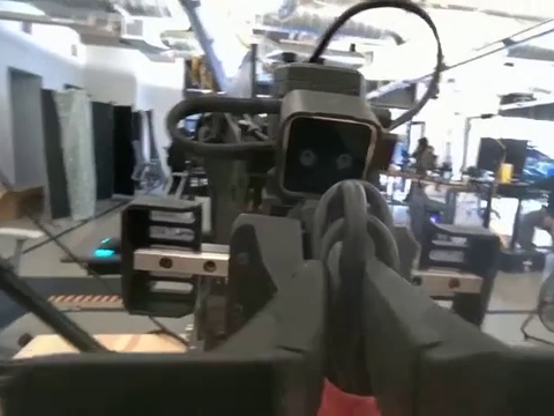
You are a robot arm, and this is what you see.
1. Farther one, the spot at pixel (109, 249) or the spot at pixel (553, 117)?
spot at pixel (553, 117)
2. Farther one, the spot at pixel (305, 257) or the spot at pixel (178, 65)?
spot at pixel (178, 65)
3. Farther one, the spot at pixel (356, 296) or the spot at pixel (113, 89)?
spot at pixel (113, 89)
4. What distance separates the spot at pixel (113, 89) from the spot at pixel (178, 65)? Measure in m.
0.92
5. How much is the distance from the spot at pixel (356, 296) to the spot at pixel (109, 249)? Measure in m.
1.08
6. Looking at this photo, what's the depth of the spot at pixel (139, 133)? Measure in m.
5.31
